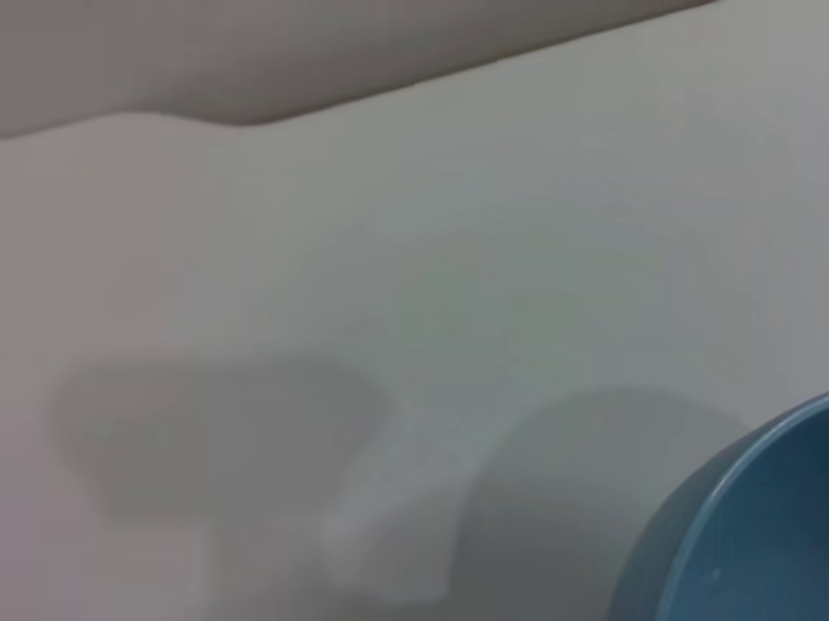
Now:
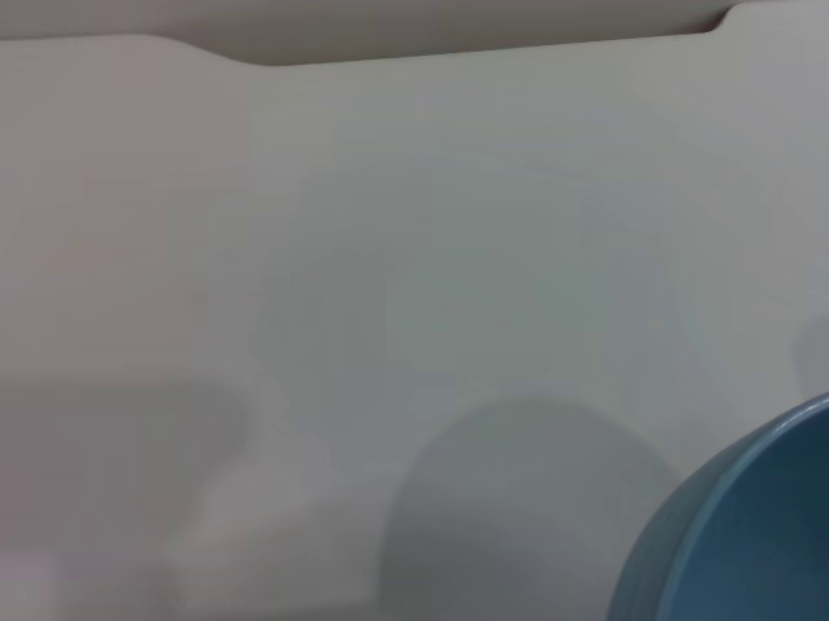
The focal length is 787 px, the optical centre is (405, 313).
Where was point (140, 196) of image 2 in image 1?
[127, 304]
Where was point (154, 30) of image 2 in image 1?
[135, 101]
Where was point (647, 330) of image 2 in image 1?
[735, 376]
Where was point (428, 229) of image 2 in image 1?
[459, 289]
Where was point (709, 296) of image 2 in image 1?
[810, 320]
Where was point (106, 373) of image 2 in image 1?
[99, 527]
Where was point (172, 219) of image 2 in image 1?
[164, 326]
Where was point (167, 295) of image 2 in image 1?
[163, 420]
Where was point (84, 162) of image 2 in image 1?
[63, 274]
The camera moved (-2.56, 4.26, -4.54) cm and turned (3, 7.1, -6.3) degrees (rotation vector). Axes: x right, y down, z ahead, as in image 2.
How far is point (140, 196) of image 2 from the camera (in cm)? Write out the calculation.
Match in image 1: (127, 304)
Lens distortion: small
Corrected for the turn = (127, 304) rotated by (-3, -7.1, 6.3) degrees = (12, 308)
Parallax in x = 12 - 140 = -128 px
Pixels from centre = 12 - 405 = -393 px
Depth = (focal length * move right - pixels from centre * move ahead) / parallax = (787 * (-2.56) - (-393) * (-4.54)) / (-128) = (-2014.72 - 1784.22) / (-128) = -3798.94 / (-128) = 29.7 cm
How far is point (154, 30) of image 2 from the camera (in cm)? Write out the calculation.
Match in image 1: (135, 101)
Lens distortion: small
Corrected for the turn = (135, 101) rotated by (-3, -7.1, 6.3) degrees = (50, 100)
Parallax in x = 50 - 154 = -104 px
Pixels from centre = 50 - 405 = -355 px
Depth = (focal length * move right - pixels from centre * move ahead) / parallax = (787 * (-2.56) - (-355) * (-4.54)) / (-104) = (-2014.72 - 1611.7) / (-104) = -3626.42 / (-104) = 34.9 cm
